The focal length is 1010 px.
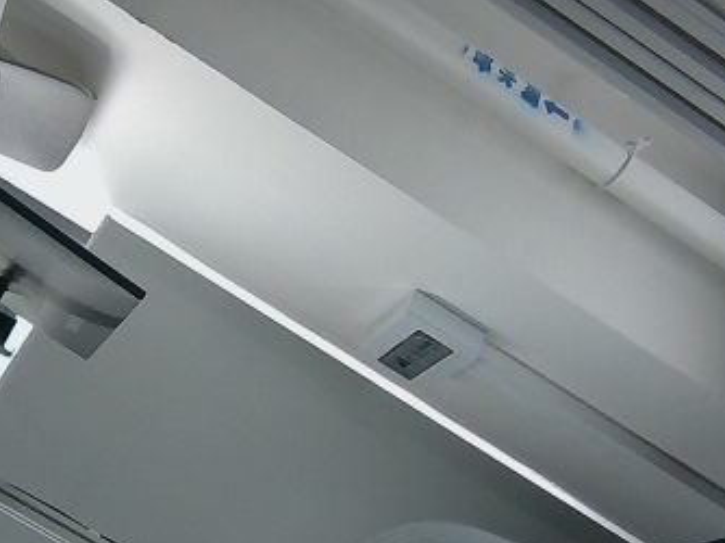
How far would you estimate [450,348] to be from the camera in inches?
111.81

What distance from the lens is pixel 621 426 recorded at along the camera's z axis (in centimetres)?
299.4

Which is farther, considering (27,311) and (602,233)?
(602,233)

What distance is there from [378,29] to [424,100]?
8.59 inches

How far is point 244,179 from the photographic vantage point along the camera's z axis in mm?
2704

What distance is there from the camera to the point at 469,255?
263.6cm

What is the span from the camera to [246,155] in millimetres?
2631

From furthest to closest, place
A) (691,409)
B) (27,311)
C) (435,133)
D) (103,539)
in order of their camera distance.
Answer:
(691,409) → (435,133) → (103,539) → (27,311)

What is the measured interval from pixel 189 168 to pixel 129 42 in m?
0.424

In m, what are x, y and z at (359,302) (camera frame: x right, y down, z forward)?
(-0.011, 0.092, 2.959)

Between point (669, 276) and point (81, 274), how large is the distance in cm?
204.1

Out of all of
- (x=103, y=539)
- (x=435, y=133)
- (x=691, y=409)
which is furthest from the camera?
(x=691, y=409)

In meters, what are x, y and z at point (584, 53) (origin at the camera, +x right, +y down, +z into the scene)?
(0.117, -0.116, 0.556)

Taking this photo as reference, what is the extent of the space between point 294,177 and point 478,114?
51.4 cm

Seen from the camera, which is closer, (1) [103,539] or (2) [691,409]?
(1) [103,539]

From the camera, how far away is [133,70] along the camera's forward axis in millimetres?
2524

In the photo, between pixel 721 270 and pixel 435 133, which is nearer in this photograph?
pixel 435 133

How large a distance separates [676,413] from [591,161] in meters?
0.730

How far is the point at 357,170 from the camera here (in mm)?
2531

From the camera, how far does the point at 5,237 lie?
112.9 cm

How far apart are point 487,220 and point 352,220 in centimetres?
34.7

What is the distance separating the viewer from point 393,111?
8.538 ft

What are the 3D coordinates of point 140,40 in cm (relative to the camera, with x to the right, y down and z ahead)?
(-54.3, -56.8, 243.2)
